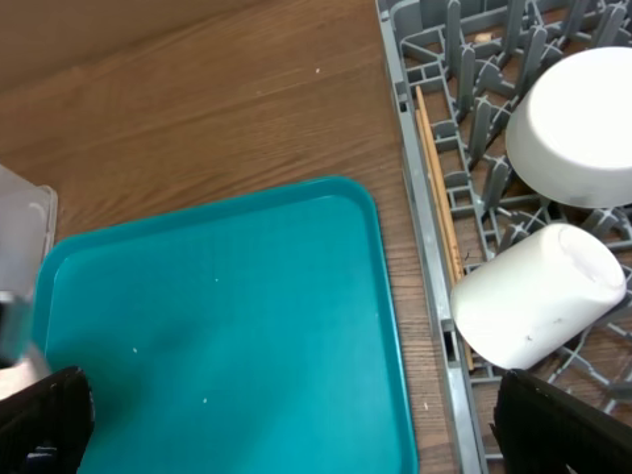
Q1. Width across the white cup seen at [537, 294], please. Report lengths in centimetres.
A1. 6.4

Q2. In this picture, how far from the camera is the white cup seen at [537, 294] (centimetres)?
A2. 25.0

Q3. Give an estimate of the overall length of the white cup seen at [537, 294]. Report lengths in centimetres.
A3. 10.0

